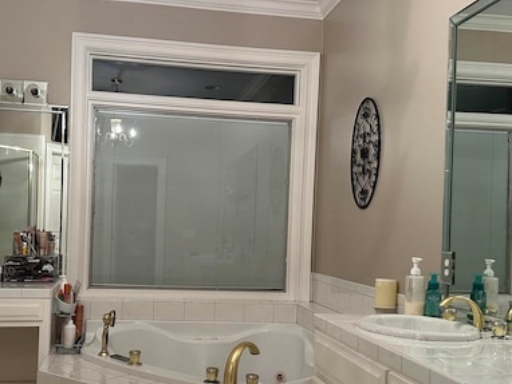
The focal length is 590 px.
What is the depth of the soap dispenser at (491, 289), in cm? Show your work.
Endpoints: (488, 258), (493, 313)
True size: about 19.3 cm
Size in pixels = sqrt((493 - 488)^2 + (313 - 258)^2) = 55 px
Depth = focal length * true size / size in pixels = 590 * 19.3 / 55 = 207.0 cm
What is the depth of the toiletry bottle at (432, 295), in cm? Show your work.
Endpoints: (434, 273), (432, 317)
True size: about 16.9 cm
Size in pixels = sqrt((434 - 432)^2 + (317 - 273)^2) = 44 px
Depth = focal length * true size / size in pixels = 590 * 16.9 / 44 = 226.6 cm
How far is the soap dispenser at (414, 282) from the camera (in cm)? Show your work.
Endpoints: (417, 256), (413, 315)
True size: about 22.8 cm
Size in pixels = sqrt((417 - 413)^2 + (315 - 256)^2) = 59 px
Depth = focal length * true size / size in pixels = 590 * 22.8 / 59 = 228.0 cm
